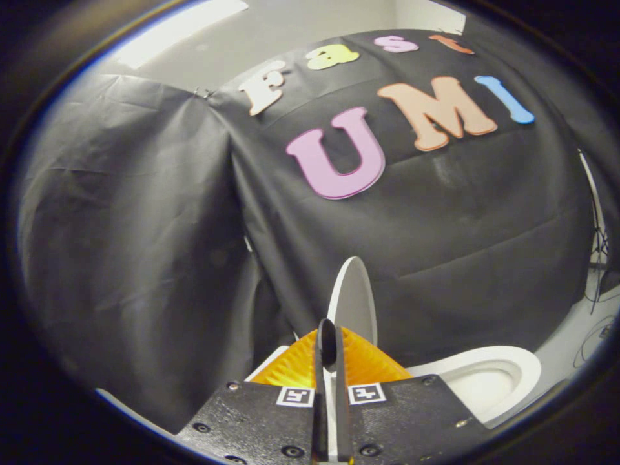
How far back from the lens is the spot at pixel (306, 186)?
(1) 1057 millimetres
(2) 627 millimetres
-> 2
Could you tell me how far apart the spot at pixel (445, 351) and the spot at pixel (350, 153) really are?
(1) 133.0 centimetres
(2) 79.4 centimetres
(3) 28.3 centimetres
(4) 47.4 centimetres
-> 2
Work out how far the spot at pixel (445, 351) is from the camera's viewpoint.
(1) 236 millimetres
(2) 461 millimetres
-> 2
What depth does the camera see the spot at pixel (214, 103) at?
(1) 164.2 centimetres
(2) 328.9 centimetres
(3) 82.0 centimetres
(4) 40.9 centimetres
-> 3
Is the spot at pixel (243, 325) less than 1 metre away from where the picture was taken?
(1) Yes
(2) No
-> 1
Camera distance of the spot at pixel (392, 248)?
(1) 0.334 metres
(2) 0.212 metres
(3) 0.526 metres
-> 3
